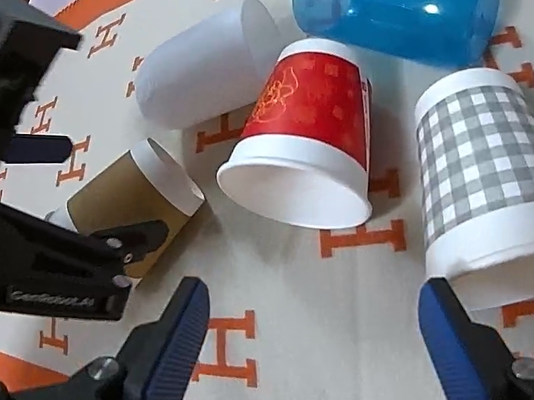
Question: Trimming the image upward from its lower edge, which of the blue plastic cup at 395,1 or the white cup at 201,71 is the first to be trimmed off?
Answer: the white cup

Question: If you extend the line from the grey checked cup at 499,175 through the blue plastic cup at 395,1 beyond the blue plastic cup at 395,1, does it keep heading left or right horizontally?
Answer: left

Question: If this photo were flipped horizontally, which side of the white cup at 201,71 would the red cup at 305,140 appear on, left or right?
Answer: left

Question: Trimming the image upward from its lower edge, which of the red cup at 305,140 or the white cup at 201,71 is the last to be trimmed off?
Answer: the white cup

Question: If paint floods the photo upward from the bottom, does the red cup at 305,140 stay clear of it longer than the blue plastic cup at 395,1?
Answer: no

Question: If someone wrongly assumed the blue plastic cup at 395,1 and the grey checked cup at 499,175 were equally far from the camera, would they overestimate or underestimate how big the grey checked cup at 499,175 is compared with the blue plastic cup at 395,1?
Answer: overestimate

